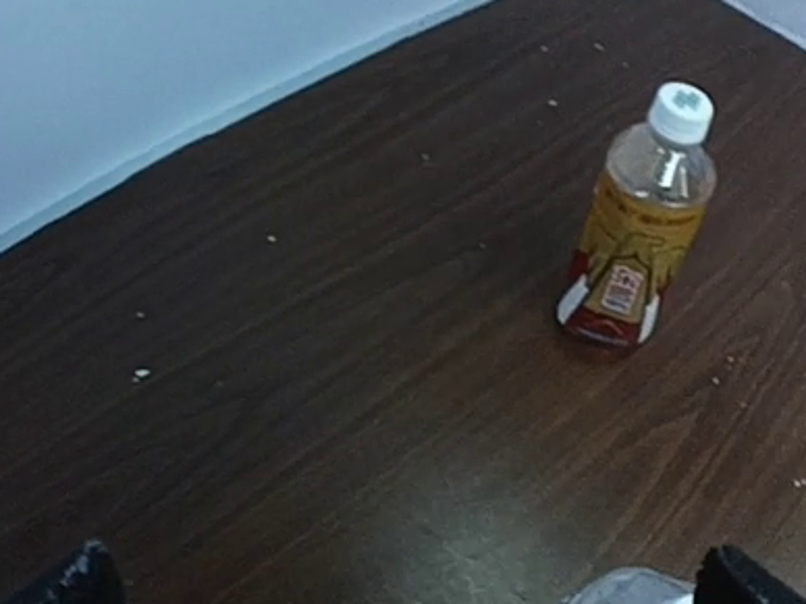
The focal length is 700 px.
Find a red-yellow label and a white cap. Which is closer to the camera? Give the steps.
Red-yellow label: pixel (634, 243), depth ≈ 36.8 cm
White cap: pixel (680, 108), depth ≈ 32.4 cm
Depths: 32.4 < 36.8
Answer: white cap
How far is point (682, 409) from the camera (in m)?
0.41
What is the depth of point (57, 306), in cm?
46.8
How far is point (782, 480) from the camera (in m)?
0.38
